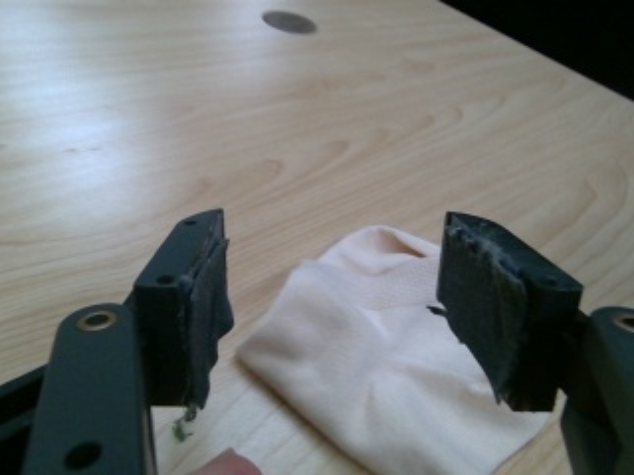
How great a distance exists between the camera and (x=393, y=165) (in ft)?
0.82

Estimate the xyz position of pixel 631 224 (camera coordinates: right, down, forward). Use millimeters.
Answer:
(187, -8, 266)

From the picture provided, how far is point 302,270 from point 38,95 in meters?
0.18

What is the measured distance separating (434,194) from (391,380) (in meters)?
0.14

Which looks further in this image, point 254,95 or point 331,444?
point 254,95

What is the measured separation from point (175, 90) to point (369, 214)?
0.461ft

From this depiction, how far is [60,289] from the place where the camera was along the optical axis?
14.5cm

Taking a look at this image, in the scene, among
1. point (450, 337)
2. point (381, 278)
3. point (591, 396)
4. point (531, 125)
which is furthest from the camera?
point (531, 125)

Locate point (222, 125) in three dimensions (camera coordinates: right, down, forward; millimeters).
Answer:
(-53, -63, 238)

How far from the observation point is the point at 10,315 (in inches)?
5.28

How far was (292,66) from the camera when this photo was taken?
12.31 inches

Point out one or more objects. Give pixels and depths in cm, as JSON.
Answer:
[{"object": "crumpled pale-pink fabric sock", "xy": [367, 357], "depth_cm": 13.4}]

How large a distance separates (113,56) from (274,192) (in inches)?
6.05

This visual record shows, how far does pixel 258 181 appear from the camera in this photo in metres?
0.21

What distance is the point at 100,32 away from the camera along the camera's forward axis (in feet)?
0.93

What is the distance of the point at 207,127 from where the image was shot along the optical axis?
0.23m

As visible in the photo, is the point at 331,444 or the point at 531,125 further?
the point at 531,125

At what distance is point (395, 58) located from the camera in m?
0.37
